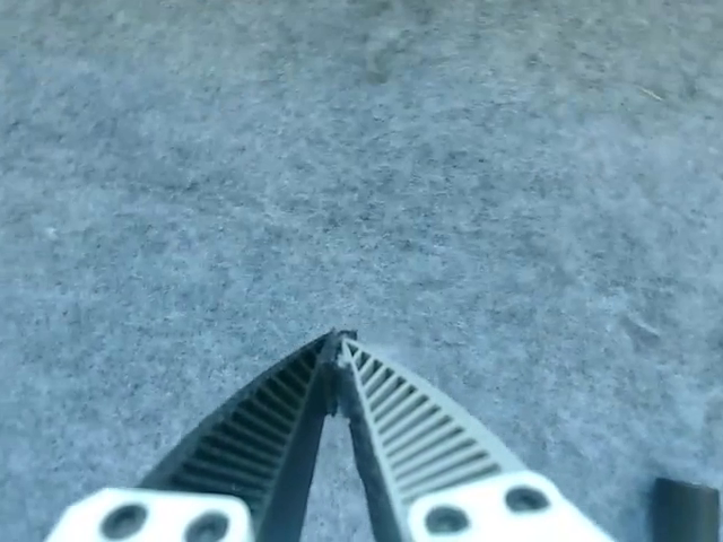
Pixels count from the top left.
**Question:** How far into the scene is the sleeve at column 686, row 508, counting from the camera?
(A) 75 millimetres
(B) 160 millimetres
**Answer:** B

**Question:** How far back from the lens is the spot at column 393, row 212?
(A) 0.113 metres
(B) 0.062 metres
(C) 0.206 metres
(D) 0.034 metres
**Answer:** C

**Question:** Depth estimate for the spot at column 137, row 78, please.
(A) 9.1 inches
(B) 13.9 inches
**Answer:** A

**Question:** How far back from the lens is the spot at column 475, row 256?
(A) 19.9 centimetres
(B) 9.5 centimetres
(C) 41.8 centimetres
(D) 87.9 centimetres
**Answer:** A

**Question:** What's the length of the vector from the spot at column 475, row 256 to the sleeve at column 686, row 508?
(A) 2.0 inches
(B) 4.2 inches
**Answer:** B

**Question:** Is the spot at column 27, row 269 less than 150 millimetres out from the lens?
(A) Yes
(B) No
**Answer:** B

